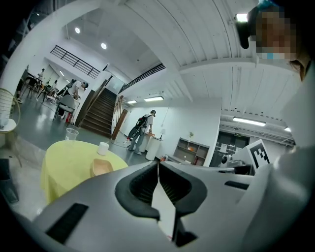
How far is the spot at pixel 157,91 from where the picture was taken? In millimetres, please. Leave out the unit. 2991
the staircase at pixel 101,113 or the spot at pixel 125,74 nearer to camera staircase at pixel 101,113
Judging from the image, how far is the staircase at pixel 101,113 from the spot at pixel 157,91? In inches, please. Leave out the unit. 108.0
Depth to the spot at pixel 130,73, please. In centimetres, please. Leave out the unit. 575.9
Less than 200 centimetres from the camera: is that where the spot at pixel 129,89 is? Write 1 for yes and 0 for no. 0
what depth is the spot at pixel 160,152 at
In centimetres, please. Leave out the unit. 247.1
